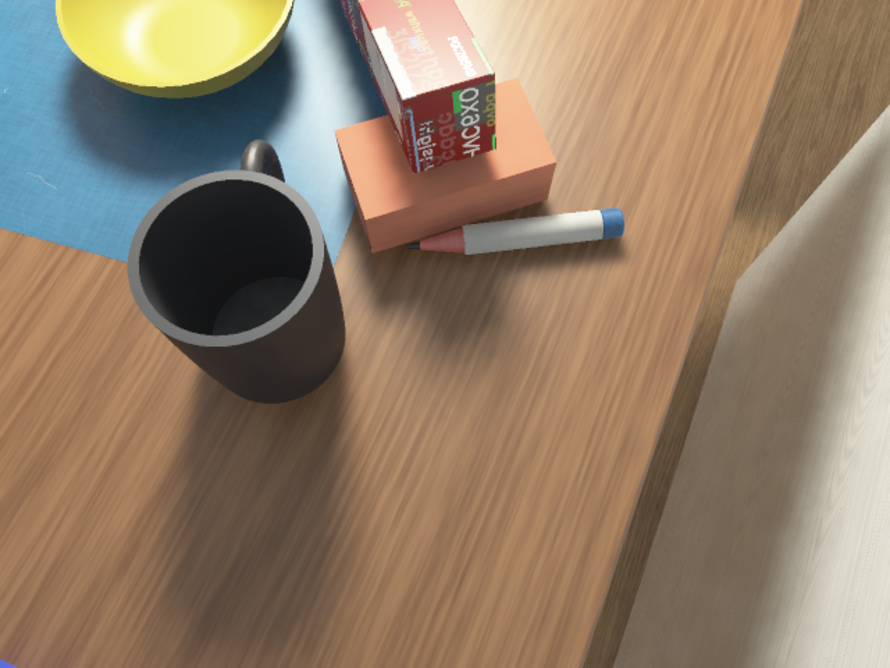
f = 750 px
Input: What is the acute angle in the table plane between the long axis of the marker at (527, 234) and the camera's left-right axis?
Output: about 7°
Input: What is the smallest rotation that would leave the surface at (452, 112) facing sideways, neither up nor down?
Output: about 11°
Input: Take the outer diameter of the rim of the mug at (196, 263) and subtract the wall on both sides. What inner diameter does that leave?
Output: about 0.071 m
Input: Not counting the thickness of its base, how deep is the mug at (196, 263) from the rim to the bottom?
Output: about 0.092 m
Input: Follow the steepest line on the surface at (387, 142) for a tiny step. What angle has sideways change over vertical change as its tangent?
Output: about 90°
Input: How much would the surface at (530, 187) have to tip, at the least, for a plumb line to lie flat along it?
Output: about 0°
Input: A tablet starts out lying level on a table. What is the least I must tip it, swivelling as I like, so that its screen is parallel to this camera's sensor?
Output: about 20°
